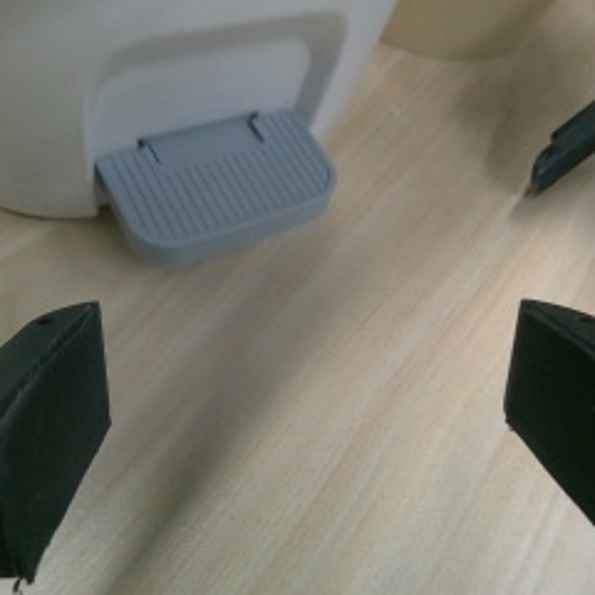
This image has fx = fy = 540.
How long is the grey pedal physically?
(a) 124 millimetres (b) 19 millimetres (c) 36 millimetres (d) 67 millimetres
d
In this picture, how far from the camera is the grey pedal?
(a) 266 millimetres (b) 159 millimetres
b
